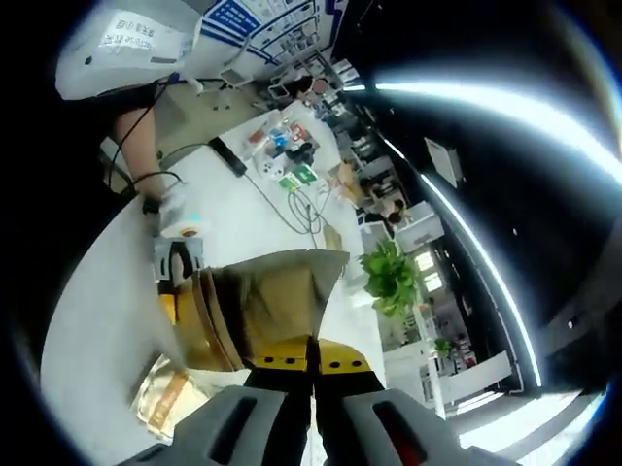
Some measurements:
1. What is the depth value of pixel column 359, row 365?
Around 0.08 m
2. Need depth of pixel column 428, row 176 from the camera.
Around 4.59 m
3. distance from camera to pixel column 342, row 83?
Around 4.10 m
